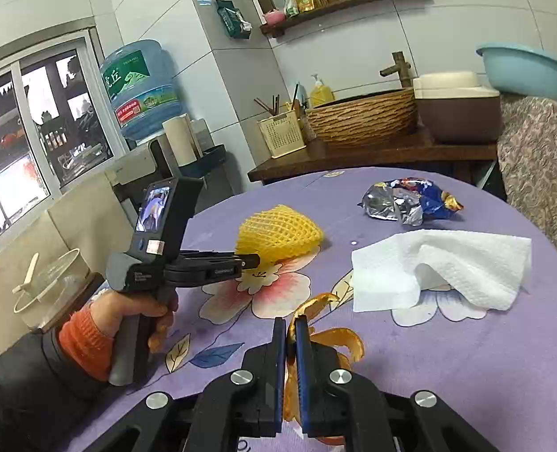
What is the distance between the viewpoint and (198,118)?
100.1 centimetres

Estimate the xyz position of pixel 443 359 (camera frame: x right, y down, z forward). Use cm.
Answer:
(12.3, 9.6, 15.7)

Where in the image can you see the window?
[19,135]

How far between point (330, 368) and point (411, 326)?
152 mm

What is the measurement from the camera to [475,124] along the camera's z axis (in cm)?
49.7

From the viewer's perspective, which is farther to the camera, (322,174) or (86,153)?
(86,153)

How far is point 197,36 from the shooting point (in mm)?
789

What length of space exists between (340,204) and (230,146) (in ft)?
2.239

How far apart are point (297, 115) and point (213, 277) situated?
88.2 cm

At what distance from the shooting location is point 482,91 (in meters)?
0.440

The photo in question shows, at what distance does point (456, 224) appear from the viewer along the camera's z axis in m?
0.289

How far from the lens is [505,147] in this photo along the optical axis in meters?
0.483

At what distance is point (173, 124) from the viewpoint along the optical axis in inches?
31.02

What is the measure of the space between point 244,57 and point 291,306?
40.42 inches

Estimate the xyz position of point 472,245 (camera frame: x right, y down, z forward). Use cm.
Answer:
(14.6, 1.0, 16.7)

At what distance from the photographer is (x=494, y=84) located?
52.8 centimetres

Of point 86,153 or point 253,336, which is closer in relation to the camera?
point 253,336

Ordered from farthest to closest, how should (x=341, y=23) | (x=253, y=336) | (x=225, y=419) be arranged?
(x=341, y=23) > (x=253, y=336) > (x=225, y=419)
